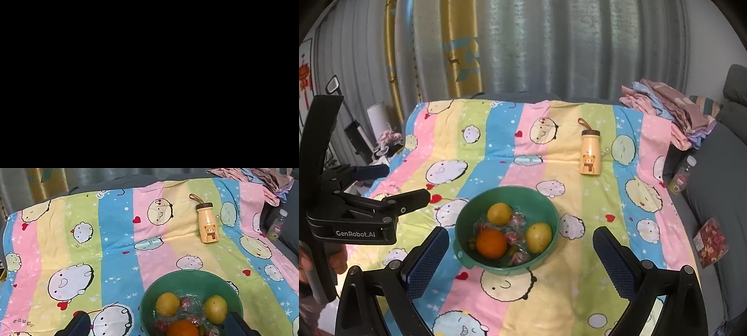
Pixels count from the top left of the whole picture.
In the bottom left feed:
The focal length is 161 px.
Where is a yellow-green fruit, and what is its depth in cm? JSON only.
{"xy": [215, 308], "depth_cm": 32.0}
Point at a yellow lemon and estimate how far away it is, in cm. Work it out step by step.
Position in the image: (167, 303)
Edges: (160, 315), (173, 293)
Size in the image = √((173 − 160)² + (315 − 293)²) = 26 px
True size ≈ 5.6 cm
Depth = focal length × true size / size in the image = 161 × 5.6 / 26 = 34.7 cm
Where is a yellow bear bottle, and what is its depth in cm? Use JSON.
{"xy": [207, 224], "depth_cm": 52.2}
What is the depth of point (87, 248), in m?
0.529
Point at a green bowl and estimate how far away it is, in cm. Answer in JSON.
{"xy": [185, 276], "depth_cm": 37.0}
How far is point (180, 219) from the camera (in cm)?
55.8
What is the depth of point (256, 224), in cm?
64.7
